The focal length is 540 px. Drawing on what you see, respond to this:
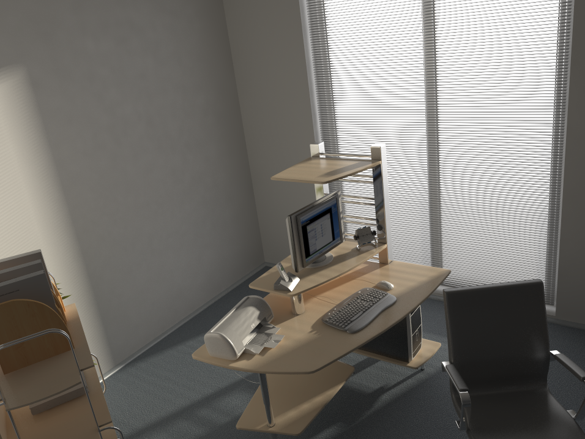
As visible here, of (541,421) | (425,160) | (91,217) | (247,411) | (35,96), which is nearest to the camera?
(541,421)

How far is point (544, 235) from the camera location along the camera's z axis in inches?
157

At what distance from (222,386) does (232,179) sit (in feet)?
6.61

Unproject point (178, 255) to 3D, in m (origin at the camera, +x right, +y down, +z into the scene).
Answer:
(-0.98, 0.31, 4.68)

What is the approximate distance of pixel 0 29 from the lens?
10.8ft

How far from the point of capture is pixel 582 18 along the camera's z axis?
3303mm

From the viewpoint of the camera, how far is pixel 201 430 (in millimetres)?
3496

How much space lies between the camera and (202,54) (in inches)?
183

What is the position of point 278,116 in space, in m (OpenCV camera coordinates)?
(-0.13, -0.93, 4.90)

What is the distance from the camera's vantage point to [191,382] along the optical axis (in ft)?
13.0

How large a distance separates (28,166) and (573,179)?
3612mm

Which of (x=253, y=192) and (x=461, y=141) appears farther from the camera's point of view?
(x=253, y=192)

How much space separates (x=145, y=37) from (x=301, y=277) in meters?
2.25

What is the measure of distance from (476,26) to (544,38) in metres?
0.50

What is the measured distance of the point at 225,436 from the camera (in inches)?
135

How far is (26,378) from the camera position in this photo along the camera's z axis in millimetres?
1873

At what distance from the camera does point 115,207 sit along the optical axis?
13.4ft

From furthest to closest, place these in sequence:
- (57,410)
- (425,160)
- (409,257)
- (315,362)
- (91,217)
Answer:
(409,257) → (425,160) → (91,217) → (315,362) → (57,410)

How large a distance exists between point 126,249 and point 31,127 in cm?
116

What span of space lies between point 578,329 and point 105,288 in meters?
3.53

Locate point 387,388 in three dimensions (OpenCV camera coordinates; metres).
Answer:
(0.64, 1.14, 3.65)

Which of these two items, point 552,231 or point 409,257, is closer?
point 552,231

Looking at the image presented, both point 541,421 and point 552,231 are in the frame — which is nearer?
point 541,421
